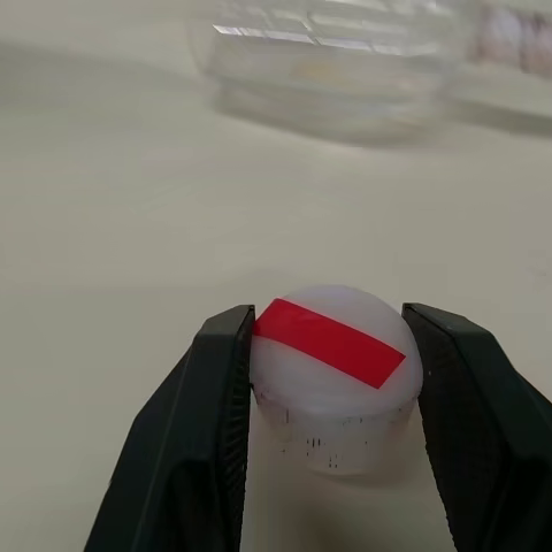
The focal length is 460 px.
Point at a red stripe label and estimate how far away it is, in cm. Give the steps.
Pixel: (323, 338)
Edges: (263, 313), (394, 371)
Span in pixels = √((394 − 263)² + (371 − 313)²) = 143 px
Real span ≈ 2.7 cm
Distance = focal length × real span ÷ span in pixels = 460 × 2.7 ÷ 143 = 8.7 cm
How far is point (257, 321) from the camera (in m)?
0.092
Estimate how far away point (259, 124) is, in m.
0.203
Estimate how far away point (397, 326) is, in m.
0.089
